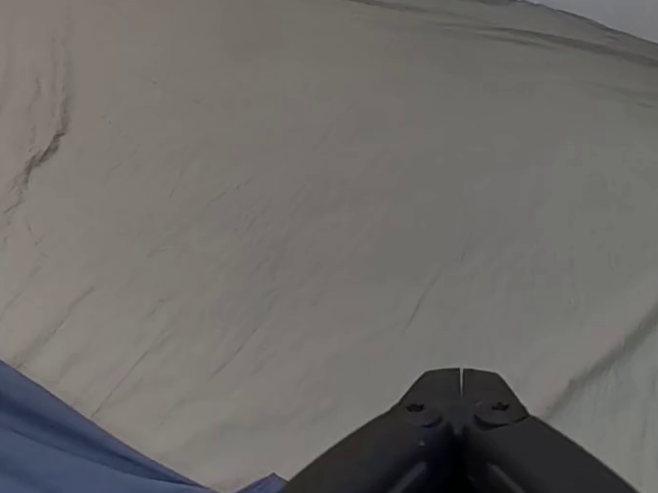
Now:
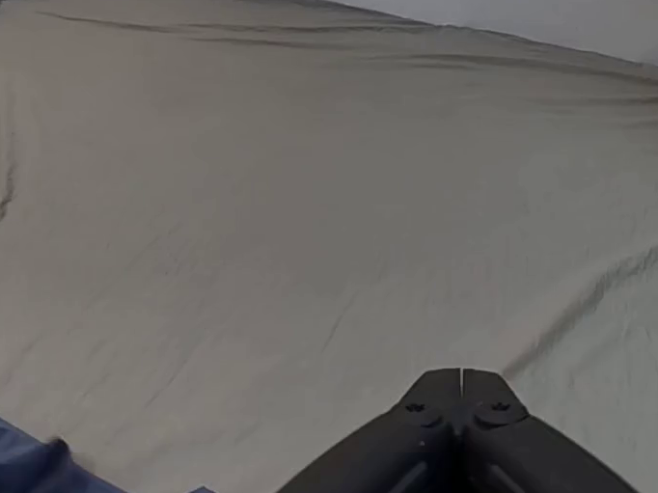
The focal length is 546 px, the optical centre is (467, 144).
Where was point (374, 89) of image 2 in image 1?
[452, 57]
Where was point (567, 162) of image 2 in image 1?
[645, 157]
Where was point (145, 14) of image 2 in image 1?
out of view
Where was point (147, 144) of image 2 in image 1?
[215, 88]
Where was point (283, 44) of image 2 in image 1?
[357, 1]
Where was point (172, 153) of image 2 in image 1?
[242, 101]
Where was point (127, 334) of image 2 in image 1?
[190, 294]
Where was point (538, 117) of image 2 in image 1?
[616, 106]
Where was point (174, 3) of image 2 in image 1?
out of view
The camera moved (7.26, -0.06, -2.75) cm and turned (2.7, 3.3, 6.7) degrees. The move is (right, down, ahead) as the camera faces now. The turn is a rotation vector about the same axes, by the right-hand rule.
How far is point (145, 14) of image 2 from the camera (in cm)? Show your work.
Same point in image 1: out of view, so can't triangulate
Depth by eye ≈ 112.4 cm
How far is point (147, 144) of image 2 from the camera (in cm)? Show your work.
Same point in image 1: (215, 88)
Lens distortion: too large to triangulate
Depth by eye ≈ 69.3 cm
